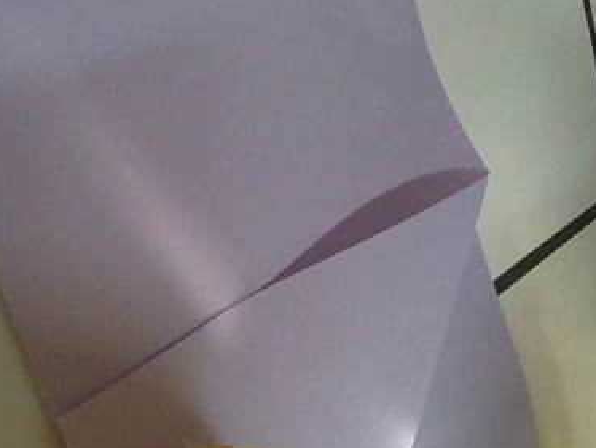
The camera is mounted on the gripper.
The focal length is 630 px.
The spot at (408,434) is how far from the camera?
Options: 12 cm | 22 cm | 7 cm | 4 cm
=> 12 cm
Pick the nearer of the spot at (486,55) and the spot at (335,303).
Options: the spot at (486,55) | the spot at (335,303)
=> the spot at (335,303)
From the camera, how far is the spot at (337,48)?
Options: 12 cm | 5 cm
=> 12 cm
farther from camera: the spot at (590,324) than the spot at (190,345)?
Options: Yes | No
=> Yes
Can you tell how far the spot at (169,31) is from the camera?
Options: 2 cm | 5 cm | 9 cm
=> 9 cm
